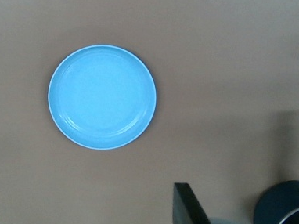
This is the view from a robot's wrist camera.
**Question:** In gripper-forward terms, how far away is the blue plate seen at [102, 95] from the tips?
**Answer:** The blue plate seen at [102, 95] is 0.411 m ahead.

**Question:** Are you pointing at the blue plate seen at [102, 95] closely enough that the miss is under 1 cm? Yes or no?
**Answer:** No.

